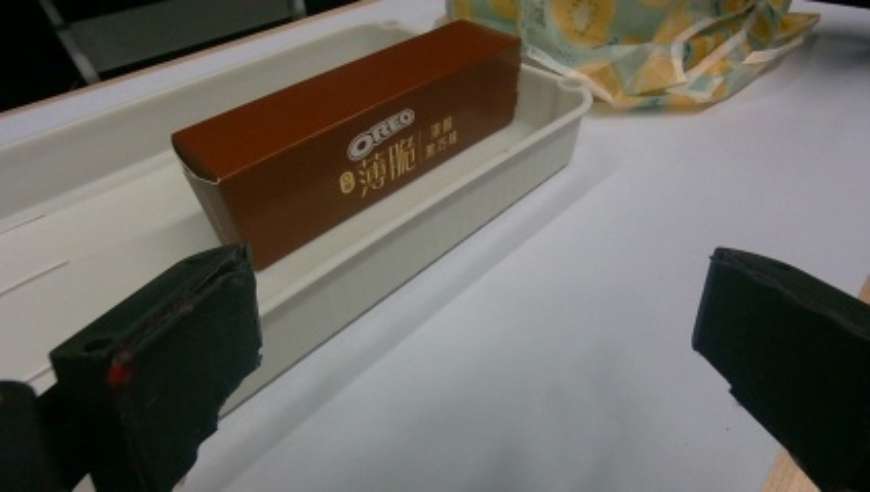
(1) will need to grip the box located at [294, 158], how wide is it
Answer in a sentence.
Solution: Side to side, the width of the box located at [294, 158] is about 7 centimeters.
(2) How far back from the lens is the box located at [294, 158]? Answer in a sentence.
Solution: The box located at [294, 158] appears at a camera distance of 19 centimeters.
